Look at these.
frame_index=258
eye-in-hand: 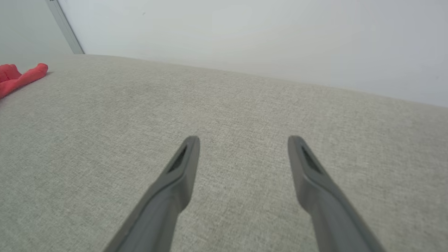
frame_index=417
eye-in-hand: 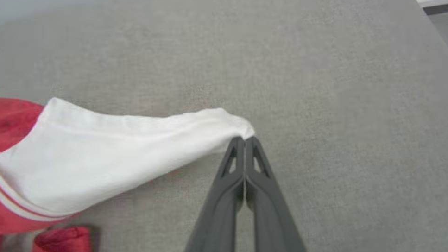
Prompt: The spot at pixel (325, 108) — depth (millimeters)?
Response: Approximately 213 millimeters.

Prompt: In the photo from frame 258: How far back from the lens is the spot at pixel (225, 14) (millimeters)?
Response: Roughly 458 millimeters from the viewpoint.

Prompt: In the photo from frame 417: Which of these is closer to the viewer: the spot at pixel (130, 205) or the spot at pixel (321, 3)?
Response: Looks like the spot at pixel (130, 205).

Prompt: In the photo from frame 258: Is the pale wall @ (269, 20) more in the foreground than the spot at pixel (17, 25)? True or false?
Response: true

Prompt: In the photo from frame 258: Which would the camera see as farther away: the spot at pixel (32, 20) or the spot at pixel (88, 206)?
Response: The spot at pixel (32, 20), I'd say.

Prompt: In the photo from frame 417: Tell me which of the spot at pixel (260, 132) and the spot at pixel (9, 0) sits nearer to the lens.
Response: The spot at pixel (260, 132) is in front.

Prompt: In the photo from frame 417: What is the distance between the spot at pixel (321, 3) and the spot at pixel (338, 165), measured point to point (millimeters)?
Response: I'd say 202 millimeters.

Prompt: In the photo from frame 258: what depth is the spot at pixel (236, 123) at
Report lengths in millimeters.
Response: Estimated at 227 millimeters.

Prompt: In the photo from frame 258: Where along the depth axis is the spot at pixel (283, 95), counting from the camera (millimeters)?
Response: Approximately 269 millimeters.

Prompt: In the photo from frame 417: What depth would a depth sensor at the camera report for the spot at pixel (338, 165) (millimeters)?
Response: The depth is 192 millimeters.

